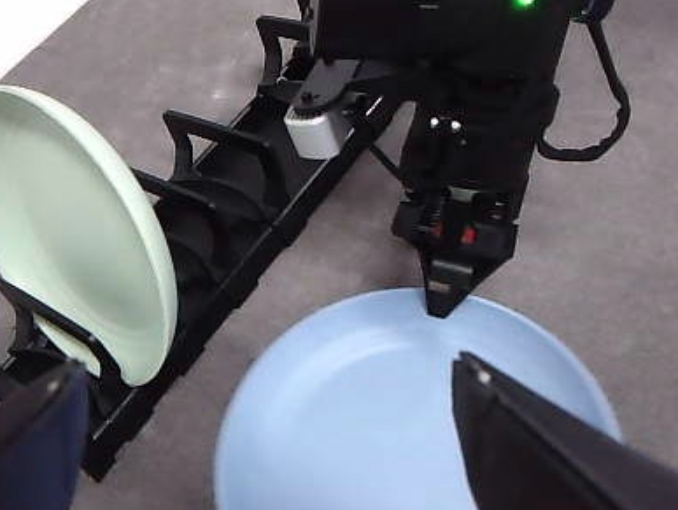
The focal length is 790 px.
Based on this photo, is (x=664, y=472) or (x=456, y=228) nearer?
(x=664, y=472)

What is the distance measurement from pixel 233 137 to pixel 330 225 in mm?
91

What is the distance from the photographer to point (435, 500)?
0.393 metres

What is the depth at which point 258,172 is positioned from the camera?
0.580 metres

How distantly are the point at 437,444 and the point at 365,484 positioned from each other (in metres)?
0.042

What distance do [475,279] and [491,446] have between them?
305mm

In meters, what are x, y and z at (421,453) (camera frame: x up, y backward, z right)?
(-0.099, -0.410, 0.041)

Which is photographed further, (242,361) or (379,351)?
(242,361)

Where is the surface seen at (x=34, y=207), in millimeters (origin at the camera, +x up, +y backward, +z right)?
(31, -506, -199)

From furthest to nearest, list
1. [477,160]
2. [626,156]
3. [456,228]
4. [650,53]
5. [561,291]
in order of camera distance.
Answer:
1. [650,53]
2. [626,156]
3. [561,291]
4. [456,228]
5. [477,160]

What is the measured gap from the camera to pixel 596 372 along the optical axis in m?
0.438

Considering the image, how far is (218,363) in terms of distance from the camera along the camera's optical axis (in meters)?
0.505

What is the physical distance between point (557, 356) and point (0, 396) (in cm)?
30.6

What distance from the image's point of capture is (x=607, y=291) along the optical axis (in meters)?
0.466

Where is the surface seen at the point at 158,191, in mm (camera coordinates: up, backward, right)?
(42, -519, -120)

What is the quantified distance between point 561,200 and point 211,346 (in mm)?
242

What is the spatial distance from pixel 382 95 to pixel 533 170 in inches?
8.29

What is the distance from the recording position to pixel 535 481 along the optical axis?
0.342 feet

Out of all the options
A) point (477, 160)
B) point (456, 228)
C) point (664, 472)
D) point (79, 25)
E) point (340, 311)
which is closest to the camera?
point (664, 472)

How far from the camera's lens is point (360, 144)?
58.4 cm

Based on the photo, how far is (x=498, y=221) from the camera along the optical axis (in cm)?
40.0

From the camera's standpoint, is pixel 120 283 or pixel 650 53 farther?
pixel 650 53

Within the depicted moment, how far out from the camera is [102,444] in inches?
18.51
